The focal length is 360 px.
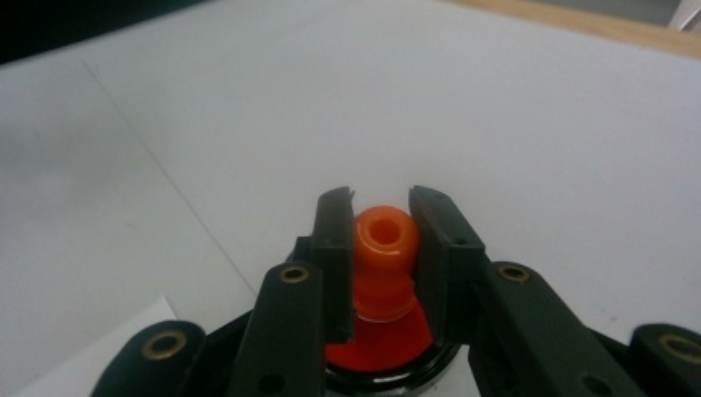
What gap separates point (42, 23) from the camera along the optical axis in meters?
0.37

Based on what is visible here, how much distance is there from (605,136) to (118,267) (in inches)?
9.68

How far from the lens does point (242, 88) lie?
0.850ft

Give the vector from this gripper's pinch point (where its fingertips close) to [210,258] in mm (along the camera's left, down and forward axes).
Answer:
(69, 20, 43)

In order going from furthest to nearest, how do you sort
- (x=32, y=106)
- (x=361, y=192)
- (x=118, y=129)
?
(x=32, y=106)
(x=118, y=129)
(x=361, y=192)

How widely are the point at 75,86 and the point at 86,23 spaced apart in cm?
16.0

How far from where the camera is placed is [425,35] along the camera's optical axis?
29.2 centimetres

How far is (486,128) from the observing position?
0.659 ft

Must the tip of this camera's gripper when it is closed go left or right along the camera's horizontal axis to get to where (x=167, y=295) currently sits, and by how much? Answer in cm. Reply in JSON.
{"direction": "left", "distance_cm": 8.2}

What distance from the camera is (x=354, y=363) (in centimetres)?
10.5

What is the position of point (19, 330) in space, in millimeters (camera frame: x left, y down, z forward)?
(129, 52, 140)

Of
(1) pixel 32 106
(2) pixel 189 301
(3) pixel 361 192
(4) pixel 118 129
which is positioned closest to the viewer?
(2) pixel 189 301

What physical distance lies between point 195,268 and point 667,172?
0.22m

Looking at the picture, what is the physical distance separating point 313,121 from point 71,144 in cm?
15.6

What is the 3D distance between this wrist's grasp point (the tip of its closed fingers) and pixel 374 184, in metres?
0.07

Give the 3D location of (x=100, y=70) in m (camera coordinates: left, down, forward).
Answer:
(0.212, -0.108, 0.303)

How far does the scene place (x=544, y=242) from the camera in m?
0.14

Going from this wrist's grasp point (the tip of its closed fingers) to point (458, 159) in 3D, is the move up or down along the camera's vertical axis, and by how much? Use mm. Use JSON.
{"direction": "up", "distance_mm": 26}

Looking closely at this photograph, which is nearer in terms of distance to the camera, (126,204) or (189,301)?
(189,301)

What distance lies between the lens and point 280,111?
233 mm

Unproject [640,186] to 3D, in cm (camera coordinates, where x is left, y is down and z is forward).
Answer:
(-13.1, -0.5, 16.1)

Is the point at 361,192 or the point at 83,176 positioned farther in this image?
the point at 83,176

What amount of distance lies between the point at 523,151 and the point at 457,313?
14.1 centimetres

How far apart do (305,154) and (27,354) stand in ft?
0.47

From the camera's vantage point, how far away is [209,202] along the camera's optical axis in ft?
0.59

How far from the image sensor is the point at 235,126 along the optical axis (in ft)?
0.74

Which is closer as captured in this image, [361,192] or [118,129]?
[361,192]
